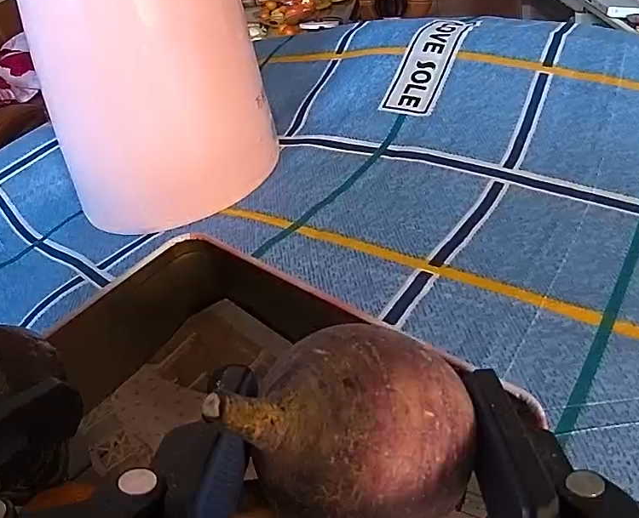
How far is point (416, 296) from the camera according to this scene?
0.216 metres

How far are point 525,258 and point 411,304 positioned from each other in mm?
58

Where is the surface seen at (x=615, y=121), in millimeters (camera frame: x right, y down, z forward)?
(161, -75, 246)

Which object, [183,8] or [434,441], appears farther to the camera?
[183,8]

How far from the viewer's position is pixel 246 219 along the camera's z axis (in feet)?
0.944

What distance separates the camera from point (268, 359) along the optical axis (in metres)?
0.198

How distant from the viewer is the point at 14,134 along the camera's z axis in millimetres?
1770

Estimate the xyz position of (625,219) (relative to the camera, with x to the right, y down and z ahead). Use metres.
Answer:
(0.147, -0.018, 0.222)

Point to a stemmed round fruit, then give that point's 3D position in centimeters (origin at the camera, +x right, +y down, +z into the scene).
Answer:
(372, 435), at (0.9, 3.1, 8.8)

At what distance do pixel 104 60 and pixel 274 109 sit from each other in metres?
0.160

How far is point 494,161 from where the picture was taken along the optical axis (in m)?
0.271

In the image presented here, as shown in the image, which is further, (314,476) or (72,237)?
(72,237)

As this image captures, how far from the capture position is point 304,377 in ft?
0.319

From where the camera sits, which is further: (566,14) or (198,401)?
(566,14)

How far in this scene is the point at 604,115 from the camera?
0.824 ft

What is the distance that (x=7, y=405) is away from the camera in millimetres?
113

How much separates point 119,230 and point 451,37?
24.5cm

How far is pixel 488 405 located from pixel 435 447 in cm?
1.8
